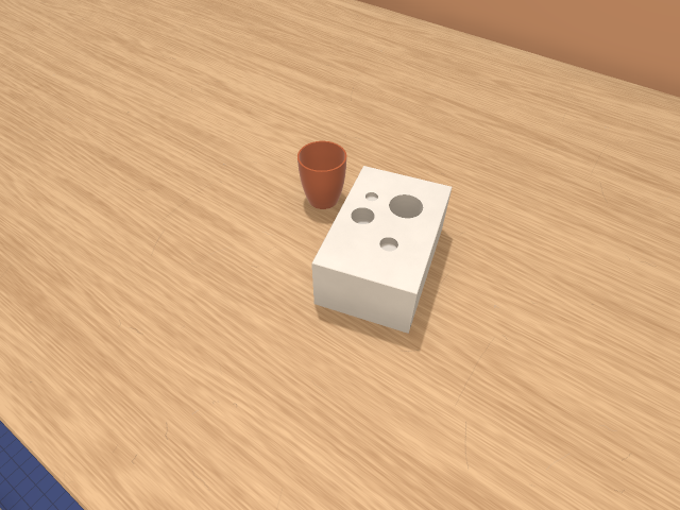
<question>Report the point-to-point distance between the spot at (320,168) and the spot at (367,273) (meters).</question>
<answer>0.200</answer>
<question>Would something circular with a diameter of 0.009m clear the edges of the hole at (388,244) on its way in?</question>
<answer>Yes</answer>
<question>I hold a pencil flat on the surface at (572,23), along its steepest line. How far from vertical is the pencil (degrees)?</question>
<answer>0</answer>
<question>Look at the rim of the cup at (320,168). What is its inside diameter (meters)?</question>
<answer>0.051</answer>
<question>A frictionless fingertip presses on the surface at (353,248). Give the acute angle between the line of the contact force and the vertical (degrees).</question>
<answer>0</answer>
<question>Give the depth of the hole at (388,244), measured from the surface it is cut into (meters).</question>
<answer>0.008</answer>
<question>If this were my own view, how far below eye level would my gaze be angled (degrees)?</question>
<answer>50</answer>
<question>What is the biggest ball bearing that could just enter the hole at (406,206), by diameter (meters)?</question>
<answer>0.035</answer>
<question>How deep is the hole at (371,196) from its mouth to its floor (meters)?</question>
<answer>0.005</answer>
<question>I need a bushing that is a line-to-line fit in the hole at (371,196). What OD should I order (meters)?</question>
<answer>0.013</answer>
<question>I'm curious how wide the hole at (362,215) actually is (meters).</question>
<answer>0.024</answer>
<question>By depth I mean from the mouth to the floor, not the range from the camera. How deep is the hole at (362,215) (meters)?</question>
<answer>0.016</answer>
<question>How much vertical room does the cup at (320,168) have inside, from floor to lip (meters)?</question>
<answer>0.063</answer>
